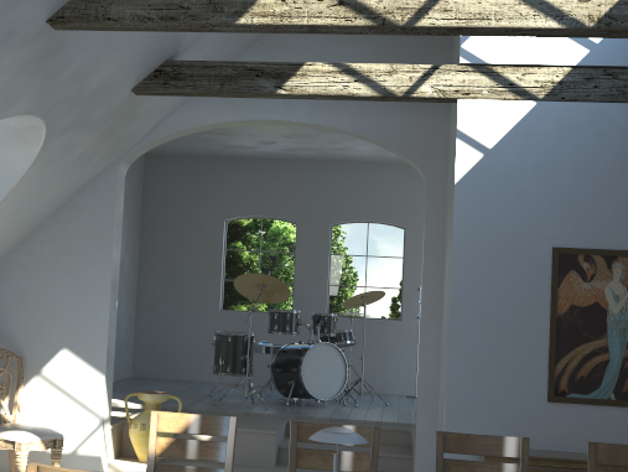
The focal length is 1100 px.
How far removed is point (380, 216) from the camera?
14183 mm

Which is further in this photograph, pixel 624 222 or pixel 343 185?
pixel 343 185

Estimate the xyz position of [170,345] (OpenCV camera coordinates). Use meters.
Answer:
(-1.88, 1.43, 14.28)

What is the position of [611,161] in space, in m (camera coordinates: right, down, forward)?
(2.01, -0.51, 7.65)

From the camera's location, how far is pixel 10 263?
9.23 m

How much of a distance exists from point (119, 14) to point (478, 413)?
3658mm

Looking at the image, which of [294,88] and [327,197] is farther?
[327,197]

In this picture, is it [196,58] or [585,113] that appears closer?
[585,113]

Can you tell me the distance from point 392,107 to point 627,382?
2920 mm

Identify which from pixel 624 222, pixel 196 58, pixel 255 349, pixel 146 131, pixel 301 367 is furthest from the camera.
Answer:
pixel 255 349

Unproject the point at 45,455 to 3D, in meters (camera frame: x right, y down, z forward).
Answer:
(-2.26, 1.84, 9.10)

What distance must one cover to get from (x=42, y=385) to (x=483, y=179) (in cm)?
409

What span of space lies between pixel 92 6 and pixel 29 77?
76 cm

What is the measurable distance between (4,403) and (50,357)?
540 mm

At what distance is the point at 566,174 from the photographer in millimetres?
7666

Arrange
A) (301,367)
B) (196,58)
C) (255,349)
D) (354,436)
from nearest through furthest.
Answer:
(354,436)
(196,58)
(301,367)
(255,349)

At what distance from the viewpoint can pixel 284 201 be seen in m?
14.3

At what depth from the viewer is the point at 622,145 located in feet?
25.1

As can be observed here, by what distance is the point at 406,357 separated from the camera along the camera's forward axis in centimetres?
1405

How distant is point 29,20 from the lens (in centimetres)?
583

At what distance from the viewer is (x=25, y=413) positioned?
9133 millimetres

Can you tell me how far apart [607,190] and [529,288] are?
846mm

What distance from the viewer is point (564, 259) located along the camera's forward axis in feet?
25.0
